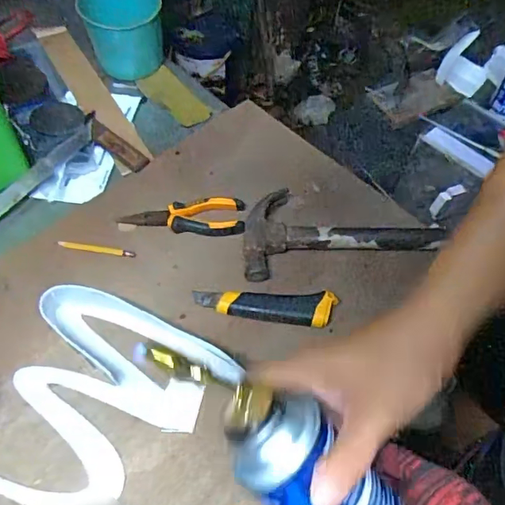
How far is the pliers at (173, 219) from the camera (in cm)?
63.0
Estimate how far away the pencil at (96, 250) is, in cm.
60.7
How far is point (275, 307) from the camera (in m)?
0.552
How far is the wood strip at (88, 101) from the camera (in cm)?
78.5
